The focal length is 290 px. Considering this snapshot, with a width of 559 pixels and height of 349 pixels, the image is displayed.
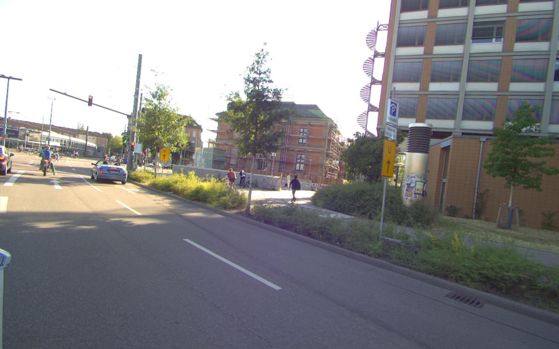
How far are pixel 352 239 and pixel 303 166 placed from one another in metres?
39.1

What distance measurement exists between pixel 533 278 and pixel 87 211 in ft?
34.5

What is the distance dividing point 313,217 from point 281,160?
37.6 meters

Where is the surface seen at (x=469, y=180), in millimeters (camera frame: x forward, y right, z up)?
(17537, 11538, 117)

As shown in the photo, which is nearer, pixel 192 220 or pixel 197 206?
pixel 192 220

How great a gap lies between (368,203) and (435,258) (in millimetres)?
7272

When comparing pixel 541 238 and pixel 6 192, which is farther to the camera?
pixel 541 238

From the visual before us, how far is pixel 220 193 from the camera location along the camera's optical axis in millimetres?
13495

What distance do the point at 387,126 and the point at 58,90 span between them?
28.4m

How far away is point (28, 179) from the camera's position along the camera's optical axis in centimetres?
1422

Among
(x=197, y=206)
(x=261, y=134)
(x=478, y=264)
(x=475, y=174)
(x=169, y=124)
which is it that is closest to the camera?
(x=478, y=264)

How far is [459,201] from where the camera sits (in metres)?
17.7

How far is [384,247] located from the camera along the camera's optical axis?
6.82 metres

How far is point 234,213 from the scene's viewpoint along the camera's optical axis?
10.8 metres

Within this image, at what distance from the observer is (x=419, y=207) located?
39.0ft

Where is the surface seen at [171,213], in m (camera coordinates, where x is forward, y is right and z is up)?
(9.57, -3.62, -1.00)

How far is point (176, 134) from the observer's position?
803 inches

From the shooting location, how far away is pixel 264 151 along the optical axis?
11816 mm

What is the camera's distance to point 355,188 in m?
14.6

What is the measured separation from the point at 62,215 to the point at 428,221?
40.3ft

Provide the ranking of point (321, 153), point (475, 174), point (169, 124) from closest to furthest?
1. point (475, 174)
2. point (169, 124)
3. point (321, 153)

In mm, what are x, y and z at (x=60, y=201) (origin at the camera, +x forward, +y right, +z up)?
(9024, -6916, -582)

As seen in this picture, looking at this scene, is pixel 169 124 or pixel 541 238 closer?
pixel 541 238
